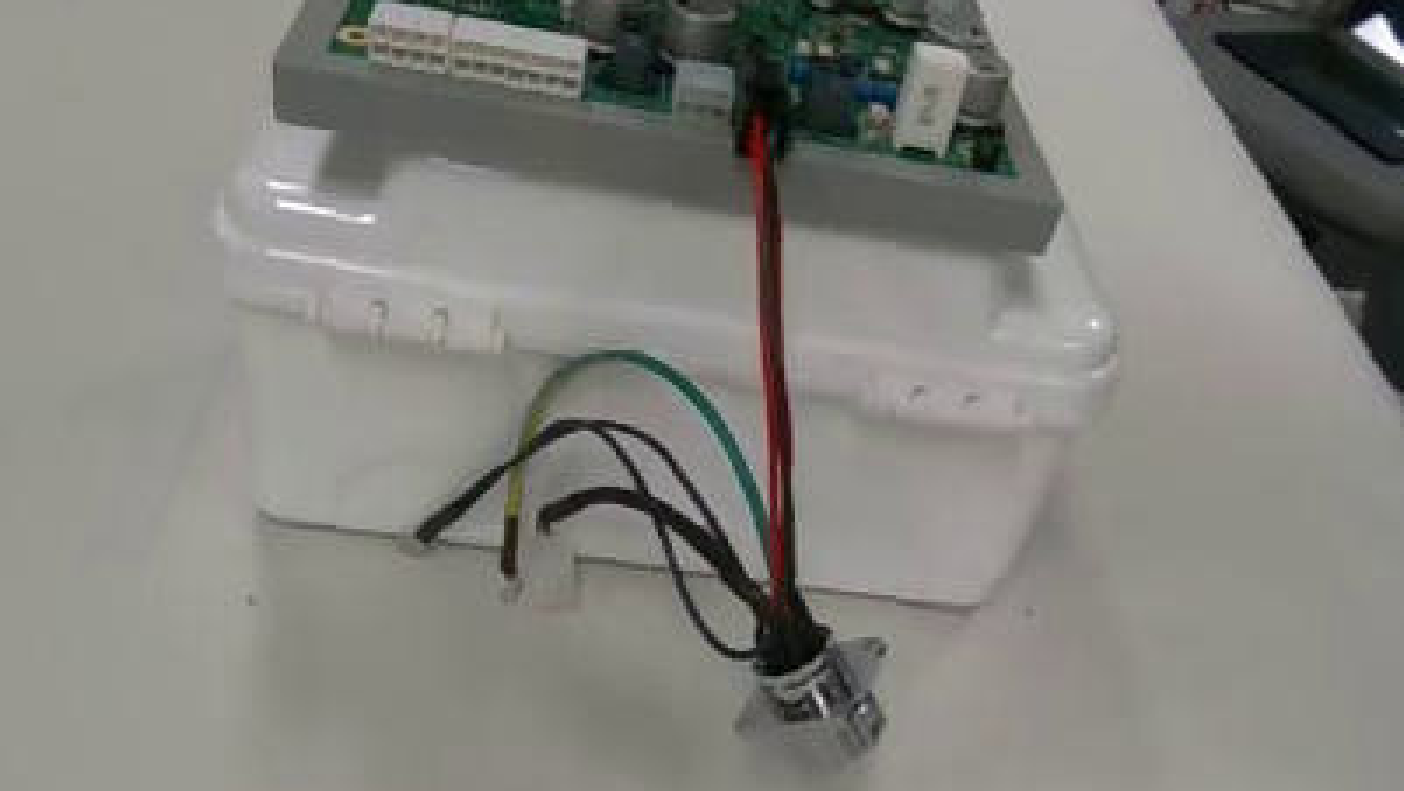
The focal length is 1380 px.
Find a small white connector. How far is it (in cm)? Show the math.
Pixel: (411, 36)
Endpoints: (367, 30), (451, 41)
Size in pixels = sqrt((451 - 367)^2 + (41 - 30)^2) = 85 px
True size ≈ 2.0 cm
Distance from the camera = focal length * true size / size in pixels = 1380 * 2.0 / 85 = 32.5 cm
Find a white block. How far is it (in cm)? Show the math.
Pixel: (929, 99)
Endpoints: (915, 150), (945, 45)
Size in pixels = sqrt((945 - 915)^2 + (150 - 45)^2) = 109 px
True size ≈ 2.6 cm
Distance from the camera = focal length * true size / size in pixels = 1380 * 2.6 / 109 = 32.9 cm
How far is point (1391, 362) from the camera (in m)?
2.247
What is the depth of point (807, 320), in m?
0.363
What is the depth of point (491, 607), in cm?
40.8
